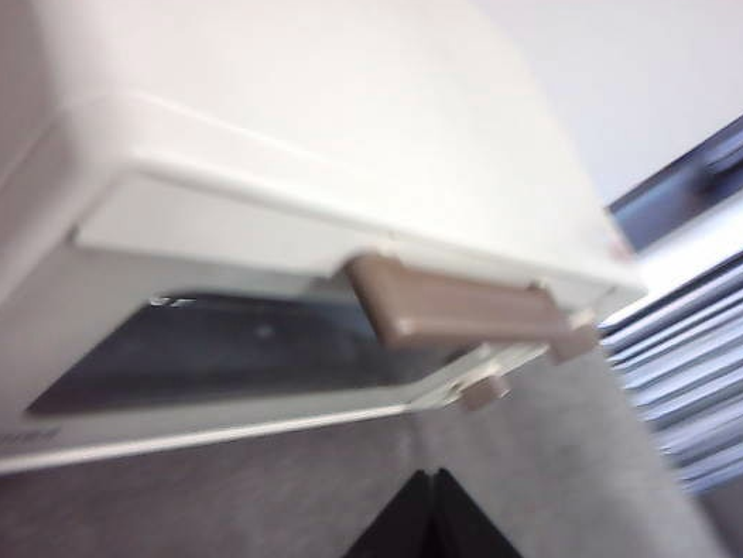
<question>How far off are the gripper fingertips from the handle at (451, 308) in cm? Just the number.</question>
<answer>8.9</answer>
